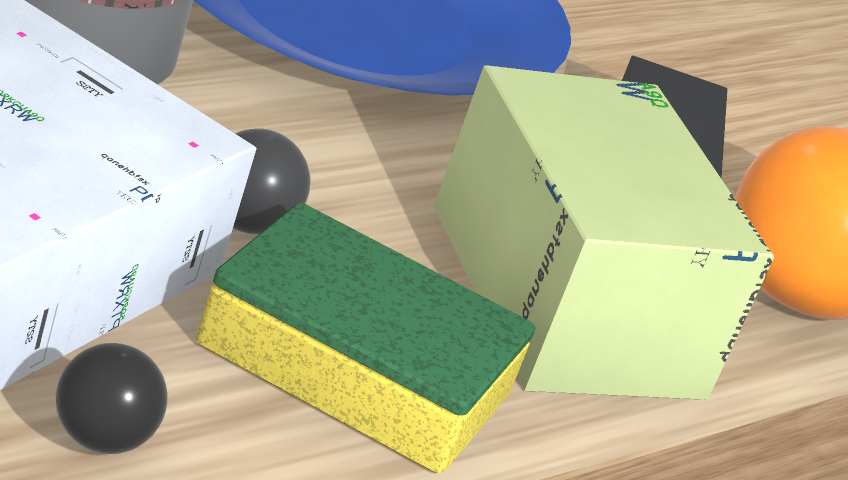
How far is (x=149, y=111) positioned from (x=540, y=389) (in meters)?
0.173

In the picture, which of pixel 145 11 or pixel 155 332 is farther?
pixel 145 11

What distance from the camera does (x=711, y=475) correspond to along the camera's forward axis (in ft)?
7.949

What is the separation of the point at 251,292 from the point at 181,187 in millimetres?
43

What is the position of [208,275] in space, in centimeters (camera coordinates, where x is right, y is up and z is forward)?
(-7.8, -1.3, 77.8)

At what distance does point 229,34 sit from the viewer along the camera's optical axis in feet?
3.079

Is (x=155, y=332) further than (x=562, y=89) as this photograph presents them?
No

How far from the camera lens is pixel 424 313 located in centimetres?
74.4

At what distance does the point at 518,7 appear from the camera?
1.013 metres

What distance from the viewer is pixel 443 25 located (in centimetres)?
99.8

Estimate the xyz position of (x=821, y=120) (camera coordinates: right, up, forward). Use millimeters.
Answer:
(195, 59, 1049)

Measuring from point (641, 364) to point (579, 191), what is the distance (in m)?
0.070

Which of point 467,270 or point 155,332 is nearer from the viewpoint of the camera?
point 155,332

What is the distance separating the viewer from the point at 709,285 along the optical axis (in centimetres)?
77.4

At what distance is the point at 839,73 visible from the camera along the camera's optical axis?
3.615 feet

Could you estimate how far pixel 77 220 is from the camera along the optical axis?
2.248ft

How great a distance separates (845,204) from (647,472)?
158.0 cm
